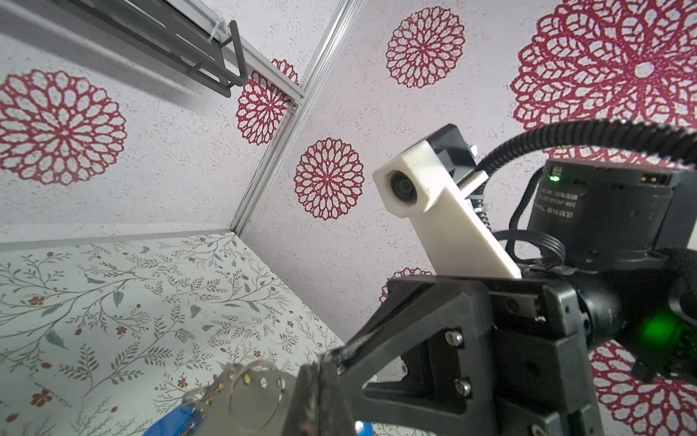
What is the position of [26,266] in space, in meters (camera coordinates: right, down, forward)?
(-0.461, 0.065, 0.333)

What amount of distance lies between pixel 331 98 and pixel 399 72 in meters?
0.179

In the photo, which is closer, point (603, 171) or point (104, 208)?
point (603, 171)

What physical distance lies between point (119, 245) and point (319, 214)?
454 mm

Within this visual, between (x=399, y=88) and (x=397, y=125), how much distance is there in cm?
8.1

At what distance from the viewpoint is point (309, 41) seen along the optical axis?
0.677 m

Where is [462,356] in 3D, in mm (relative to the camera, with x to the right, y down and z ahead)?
(53, 61, 135)

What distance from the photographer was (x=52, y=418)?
24.0cm

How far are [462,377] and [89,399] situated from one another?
15.35 inches

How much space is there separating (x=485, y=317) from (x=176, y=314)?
47.3 cm

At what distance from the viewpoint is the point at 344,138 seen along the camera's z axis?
2.390 ft

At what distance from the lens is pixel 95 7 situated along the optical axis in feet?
0.858

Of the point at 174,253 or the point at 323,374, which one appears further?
the point at 174,253

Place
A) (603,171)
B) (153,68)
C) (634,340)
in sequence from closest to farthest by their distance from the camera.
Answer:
(603,171)
(634,340)
(153,68)

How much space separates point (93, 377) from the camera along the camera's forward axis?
28.9 centimetres

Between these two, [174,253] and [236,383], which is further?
[174,253]

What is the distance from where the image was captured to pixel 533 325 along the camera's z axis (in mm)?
132

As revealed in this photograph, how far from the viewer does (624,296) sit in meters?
0.176

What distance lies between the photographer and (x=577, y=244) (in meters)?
0.171

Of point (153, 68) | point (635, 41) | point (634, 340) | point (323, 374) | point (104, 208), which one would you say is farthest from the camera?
point (635, 41)

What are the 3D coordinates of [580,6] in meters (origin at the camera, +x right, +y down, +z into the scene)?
(0.428, -0.368, 0.572)

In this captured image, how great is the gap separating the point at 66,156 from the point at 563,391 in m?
0.614

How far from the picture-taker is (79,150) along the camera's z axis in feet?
1.284
